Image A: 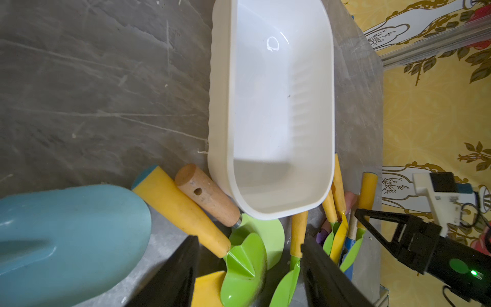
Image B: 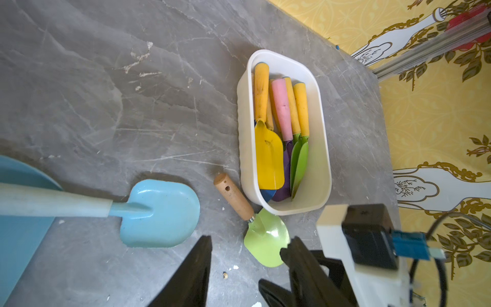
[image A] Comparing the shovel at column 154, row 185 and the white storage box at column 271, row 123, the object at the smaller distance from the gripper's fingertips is the shovel.
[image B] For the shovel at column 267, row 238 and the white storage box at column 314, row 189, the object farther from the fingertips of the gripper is the white storage box.
